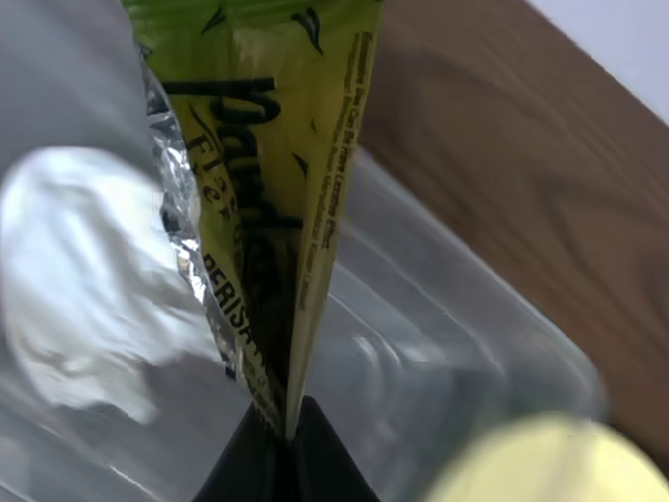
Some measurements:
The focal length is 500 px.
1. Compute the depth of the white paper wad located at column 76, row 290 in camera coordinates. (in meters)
0.165 m.
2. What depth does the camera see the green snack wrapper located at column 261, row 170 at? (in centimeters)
Maybe 10.1 cm.
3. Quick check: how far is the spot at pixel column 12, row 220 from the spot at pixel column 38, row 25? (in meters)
Estimated: 0.101 m.
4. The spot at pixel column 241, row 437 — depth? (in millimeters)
76 mm from the camera.
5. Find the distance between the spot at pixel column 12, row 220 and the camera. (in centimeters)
I'd estimate 16.2 cm.
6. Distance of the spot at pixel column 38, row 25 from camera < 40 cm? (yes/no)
yes
